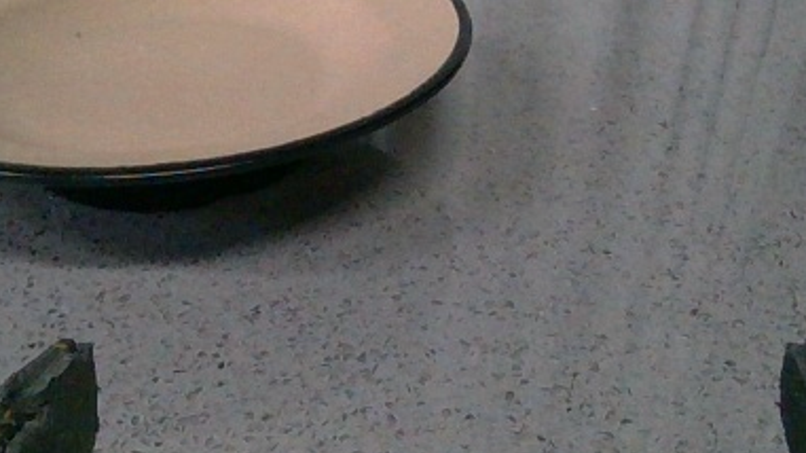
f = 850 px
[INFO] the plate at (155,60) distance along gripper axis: 25.2 cm.
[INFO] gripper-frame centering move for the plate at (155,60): 9.1 cm to the left; 6.4 cm down.
